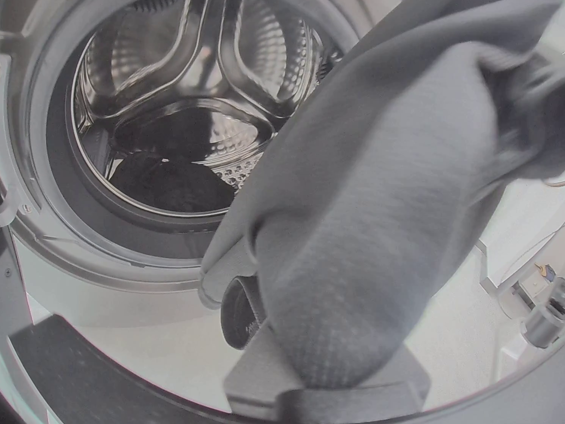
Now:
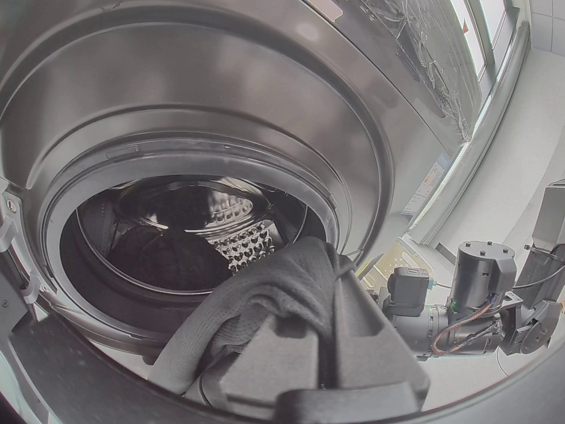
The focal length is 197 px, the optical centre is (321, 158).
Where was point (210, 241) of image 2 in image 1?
[214, 170]
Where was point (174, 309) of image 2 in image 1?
[181, 234]
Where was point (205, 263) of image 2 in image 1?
[212, 187]
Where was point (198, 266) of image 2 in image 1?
[204, 190]
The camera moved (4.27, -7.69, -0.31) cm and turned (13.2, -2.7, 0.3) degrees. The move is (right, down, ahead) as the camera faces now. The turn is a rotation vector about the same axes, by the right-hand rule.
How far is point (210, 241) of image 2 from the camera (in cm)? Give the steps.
In image 1: (214, 170)
Lens distortion: too large to triangulate
Depth by eye ≈ 44.7 cm
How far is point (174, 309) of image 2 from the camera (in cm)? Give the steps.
In image 1: (181, 234)
Lens distortion: too large to triangulate
Depth by eye ≈ 21.6 cm
